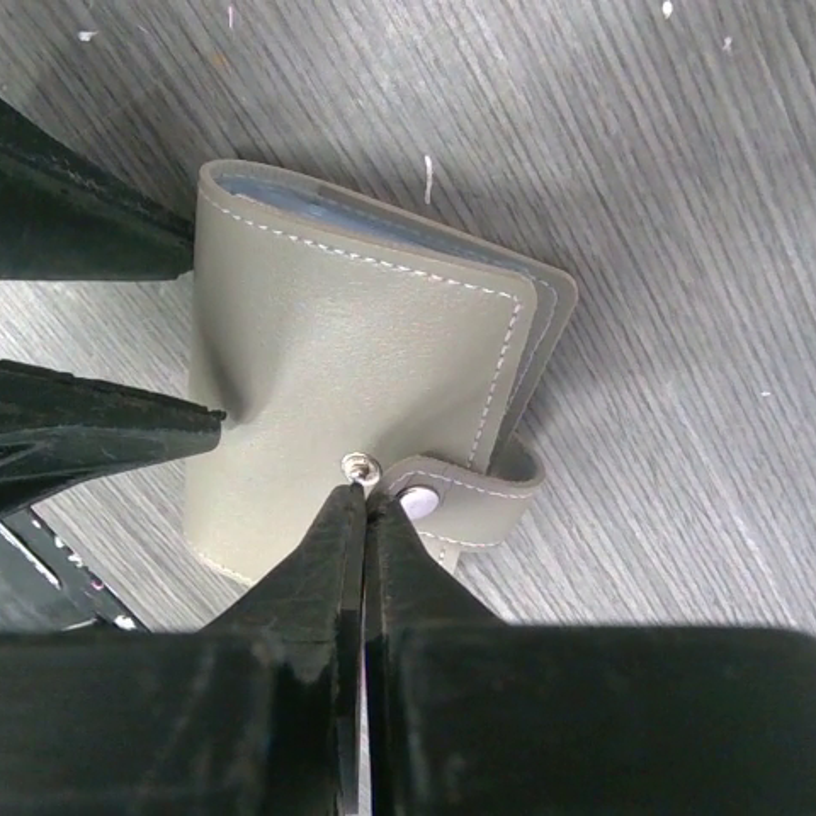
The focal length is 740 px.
(1) By how much, and which way, is the wallet off to the side of the gripper? Use millimeters.
Solution: right: 3 mm
(2) By how much, and which way, is the snap button @ column 427, row 505 off to the side of the gripper? Use millimeters.
Solution: right: 12 mm
